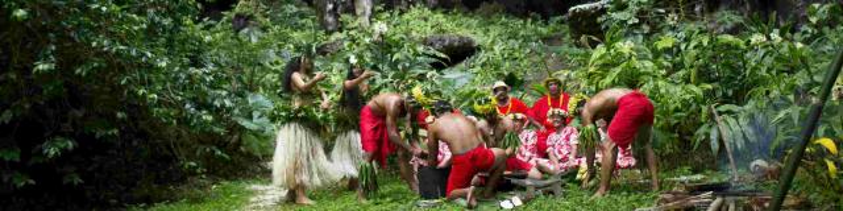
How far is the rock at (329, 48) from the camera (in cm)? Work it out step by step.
Opposite edges: (315, 52), (343, 43)
Actual size ≈ 41.2 cm
Size in the image = √((343 - 315)² + (52 - 43)²) = 29 px
Focal length ≈ 930 px
Depth = focal length · actual size / size in the image = 930 · 41.2 / 29 = 1321.2 cm
